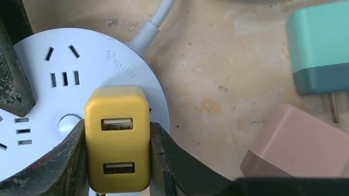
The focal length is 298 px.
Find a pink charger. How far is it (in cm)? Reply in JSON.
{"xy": [297, 145], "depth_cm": 14.7}
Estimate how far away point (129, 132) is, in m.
0.122
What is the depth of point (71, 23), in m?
0.211
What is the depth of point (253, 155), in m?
0.156
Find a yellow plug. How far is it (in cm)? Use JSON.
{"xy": [116, 139], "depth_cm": 12.2}
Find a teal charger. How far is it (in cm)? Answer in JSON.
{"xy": [342, 43], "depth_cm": 14.4}
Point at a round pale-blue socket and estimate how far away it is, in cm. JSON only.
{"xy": [47, 74], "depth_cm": 15.8}
